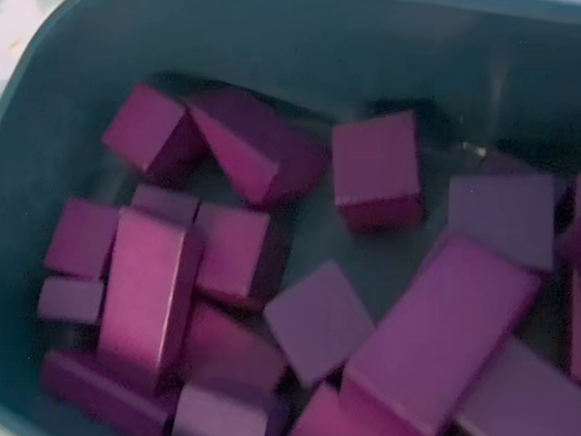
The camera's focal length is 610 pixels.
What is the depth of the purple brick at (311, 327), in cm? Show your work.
Physical span ≈ 3.0 cm
Edge pixels: (279, 347), (359, 299)
Apparent span = √((359 - 279)² + (347 - 299)²) = 93 px
Distance = focal length × physical span / apparent span = 610 × 3.0 / 93 = 19.7 cm
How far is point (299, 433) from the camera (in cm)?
19.4
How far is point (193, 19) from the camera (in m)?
0.229
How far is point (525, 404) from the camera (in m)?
0.172
